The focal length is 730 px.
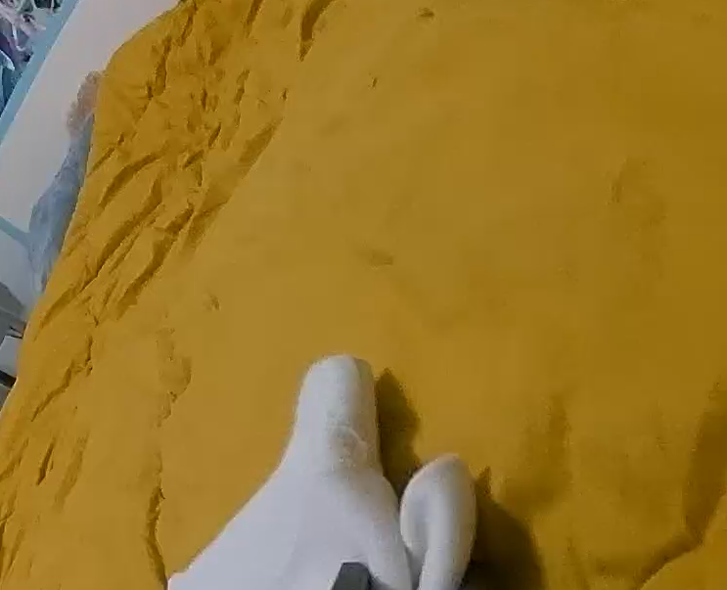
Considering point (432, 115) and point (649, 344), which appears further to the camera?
point (432, 115)

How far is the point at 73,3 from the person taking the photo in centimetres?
155.1

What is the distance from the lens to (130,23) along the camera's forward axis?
5.158ft

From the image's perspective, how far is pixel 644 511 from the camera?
0.344 ft

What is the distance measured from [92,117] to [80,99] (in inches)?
12.81

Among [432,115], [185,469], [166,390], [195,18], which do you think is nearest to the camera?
[432,115]

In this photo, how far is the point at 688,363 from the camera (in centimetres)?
11.3

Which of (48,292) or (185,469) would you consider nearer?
(185,469)

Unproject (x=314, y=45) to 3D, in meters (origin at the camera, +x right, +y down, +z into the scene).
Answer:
(-0.046, -0.229, 0.640)

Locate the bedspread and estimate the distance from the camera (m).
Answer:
(618, 190), 0.152 m

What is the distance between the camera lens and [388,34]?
410 mm

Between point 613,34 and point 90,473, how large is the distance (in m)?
0.534

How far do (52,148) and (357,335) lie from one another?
1.742 metres

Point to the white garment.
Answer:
(325, 493)

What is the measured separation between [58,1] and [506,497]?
5.913ft

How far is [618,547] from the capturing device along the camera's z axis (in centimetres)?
10.6

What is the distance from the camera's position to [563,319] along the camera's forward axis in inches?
5.78

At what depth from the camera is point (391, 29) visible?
414 millimetres

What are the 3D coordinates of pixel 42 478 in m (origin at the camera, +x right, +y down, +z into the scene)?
(-0.447, 0.238, 0.917)
